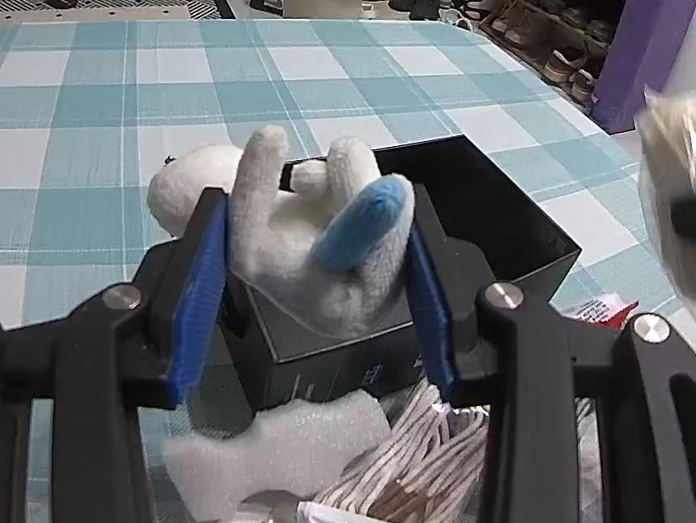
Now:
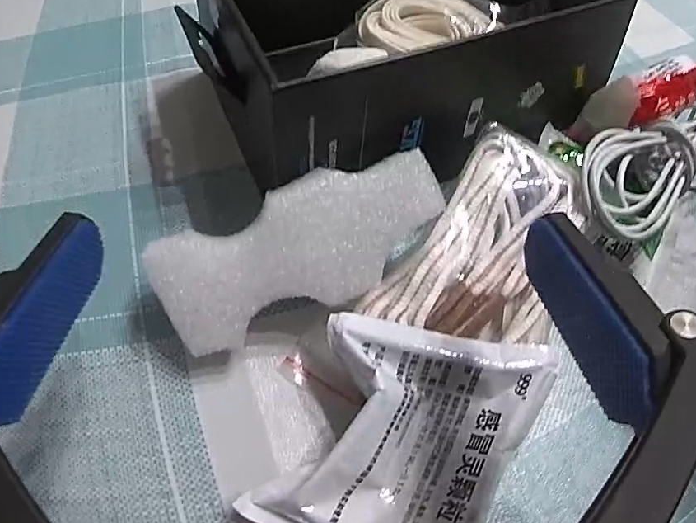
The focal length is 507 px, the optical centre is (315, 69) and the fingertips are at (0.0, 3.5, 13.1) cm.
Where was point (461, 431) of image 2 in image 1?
out of view
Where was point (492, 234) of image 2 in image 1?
[425, 450]
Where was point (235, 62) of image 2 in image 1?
[236, 306]
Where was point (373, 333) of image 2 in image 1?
[330, 519]
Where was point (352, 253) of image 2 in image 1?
[320, 465]
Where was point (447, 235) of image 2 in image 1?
[391, 450]
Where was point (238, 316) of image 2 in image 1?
[232, 499]
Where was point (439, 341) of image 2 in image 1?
out of view
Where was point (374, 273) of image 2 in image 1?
[335, 476]
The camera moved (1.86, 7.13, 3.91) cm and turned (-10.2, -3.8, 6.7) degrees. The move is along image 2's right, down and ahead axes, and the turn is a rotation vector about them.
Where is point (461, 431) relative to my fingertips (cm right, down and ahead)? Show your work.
Match in image 1: out of view, so can't triangulate
Depth by eye ≈ 10.9 cm
Right of the camera ≈ 4.0 cm
Down from the camera ≈ 9.9 cm
From the fingertips = (right, down, depth) - fingertips = (4.0, 9.9, 10.9) - (0.0, 3.5, 13.1) = (4.0, 6.4, -2.2) cm
If I closed now, would that point be between the fingertips? no
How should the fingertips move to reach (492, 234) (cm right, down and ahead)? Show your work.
Match in image 1: (425, 450)
Lens distortion: too large to triangulate
Depth by eye ≈ 15.3 cm
Right of the camera ≈ 5.8 cm
Down from the camera ≈ 5.4 cm
From the fingertips = (right, down, depth) - fingertips = (5.8, 5.4, 15.3) - (0.0, 3.5, 13.1) = (5.8, 1.9, 2.2) cm
If I closed now, would that point be between the fingertips? no
